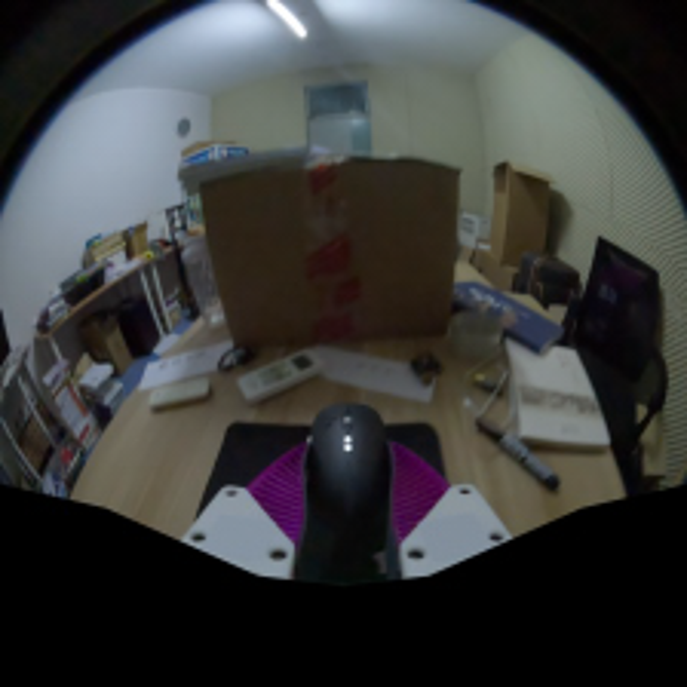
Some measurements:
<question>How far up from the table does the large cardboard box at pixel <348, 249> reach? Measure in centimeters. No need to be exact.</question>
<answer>~30 centimetres</answer>
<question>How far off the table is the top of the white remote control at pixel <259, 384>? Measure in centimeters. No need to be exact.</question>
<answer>~2 centimetres</answer>
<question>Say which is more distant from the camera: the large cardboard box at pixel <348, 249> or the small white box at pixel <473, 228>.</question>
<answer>the small white box</answer>
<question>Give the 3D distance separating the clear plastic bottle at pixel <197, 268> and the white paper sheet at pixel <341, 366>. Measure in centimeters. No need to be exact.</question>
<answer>~36 centimetres</answer>
